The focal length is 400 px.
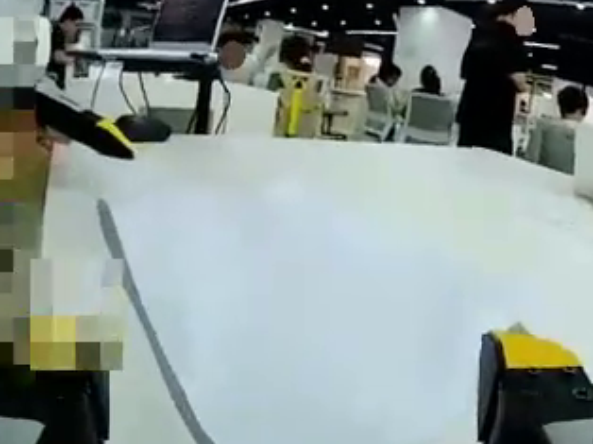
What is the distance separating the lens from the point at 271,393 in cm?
16.1

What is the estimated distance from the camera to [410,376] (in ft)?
0.594

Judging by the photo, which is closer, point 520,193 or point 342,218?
point 342,218

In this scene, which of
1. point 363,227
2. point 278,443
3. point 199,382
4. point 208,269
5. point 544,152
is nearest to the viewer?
point 278,443

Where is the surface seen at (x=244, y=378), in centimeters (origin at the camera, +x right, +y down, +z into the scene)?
(-2.3, 7.1, 16.7)

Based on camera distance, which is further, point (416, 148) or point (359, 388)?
point (416, 148)

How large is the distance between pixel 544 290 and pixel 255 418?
10.11 inches

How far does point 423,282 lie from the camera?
0.913 feet

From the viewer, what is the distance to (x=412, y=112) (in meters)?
3.054

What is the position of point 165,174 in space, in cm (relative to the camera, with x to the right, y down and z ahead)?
(-14.8, -5.0, 42.7)

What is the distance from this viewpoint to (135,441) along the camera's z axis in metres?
0.122

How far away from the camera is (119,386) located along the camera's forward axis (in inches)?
5.71

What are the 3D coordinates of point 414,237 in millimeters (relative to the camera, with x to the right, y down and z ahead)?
(111, 16, 366)

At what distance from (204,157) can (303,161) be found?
15.5 centimetres

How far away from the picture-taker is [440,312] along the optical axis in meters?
0.241

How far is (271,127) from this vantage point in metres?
2.209

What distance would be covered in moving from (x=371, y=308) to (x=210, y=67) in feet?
2.314

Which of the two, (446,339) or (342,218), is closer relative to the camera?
(446,339)

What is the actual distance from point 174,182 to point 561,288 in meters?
0.394

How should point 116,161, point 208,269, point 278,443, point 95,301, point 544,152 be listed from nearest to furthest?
point 278,443 → point 95,301 → point 208,269 → point 116,161 → point 544,152

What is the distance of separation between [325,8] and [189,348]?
18.757 ft

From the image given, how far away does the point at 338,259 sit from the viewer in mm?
300

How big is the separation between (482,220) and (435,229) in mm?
94
